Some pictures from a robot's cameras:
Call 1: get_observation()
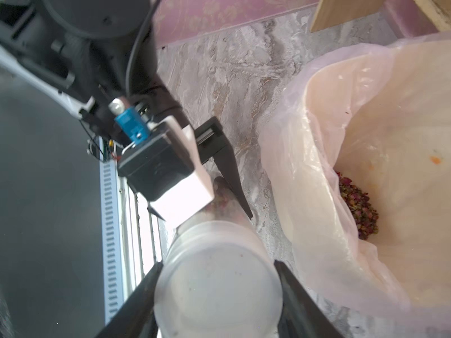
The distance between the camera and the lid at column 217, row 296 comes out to 3.0 in.
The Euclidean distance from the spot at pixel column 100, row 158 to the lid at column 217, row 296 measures 19.7 in.
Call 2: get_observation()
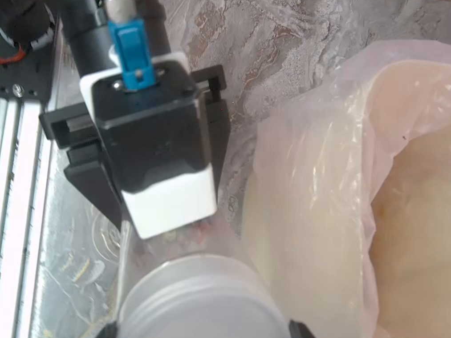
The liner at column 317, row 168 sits 7.9 in from the camera.
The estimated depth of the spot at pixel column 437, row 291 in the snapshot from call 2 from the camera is 13.1 in.
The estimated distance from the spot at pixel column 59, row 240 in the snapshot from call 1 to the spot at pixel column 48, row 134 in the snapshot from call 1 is 10.6 in.
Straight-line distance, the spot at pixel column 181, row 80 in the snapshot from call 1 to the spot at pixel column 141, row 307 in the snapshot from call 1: 21.0 in.
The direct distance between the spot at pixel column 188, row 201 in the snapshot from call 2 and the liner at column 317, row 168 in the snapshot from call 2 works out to 4.9 in.
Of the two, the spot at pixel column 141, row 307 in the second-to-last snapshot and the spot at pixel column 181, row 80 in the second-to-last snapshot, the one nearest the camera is the spot at pixel column 141, row 307 in the second-to-last snapshot.
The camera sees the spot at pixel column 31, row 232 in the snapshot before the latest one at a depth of 16.5 in.
